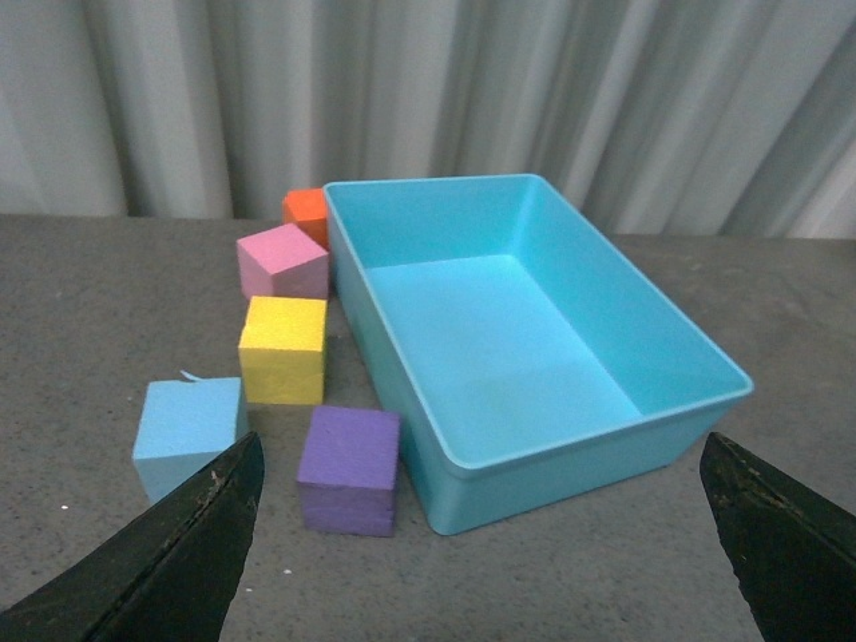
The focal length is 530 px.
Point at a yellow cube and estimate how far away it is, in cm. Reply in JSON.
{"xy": [281, 348], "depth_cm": 37.1}
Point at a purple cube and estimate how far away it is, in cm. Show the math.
Pixel: (349, 462)
Edges: (343, 531), (353, 409)
Size in pixels = √((353 - 343)² + (531 - 409)²) = 122 px
Actual size ≈ 7.7 cm
Distance = focal length × actual size / size in pixels = 530 × 7.7 / 122 = 33.5 cm
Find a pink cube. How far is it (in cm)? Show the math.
Pixel: (281, 261)
Edges: (238, 261), (328, 261)
Size in pixels = 328 - 238 = 90 px
Actual size ≈ 7.8 cm
Distance = focal length × actual size / size in pixels = 530 × 7.8 / 90 = 45.9 cm
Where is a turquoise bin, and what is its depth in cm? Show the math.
Pixel: (545, 377)
Edges: (369, 374), (637, 270)
Size in pixels = √((637 - 369)² + (374 - 270)²) = 287 px
Actual size ≈ 24.0 cm
Distance = focal length × actual size / size in pixels = 530 × 24.0 / 287 = 44.3 cm
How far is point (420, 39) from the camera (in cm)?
53.9
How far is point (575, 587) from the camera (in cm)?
33.7
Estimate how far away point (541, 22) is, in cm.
54.7
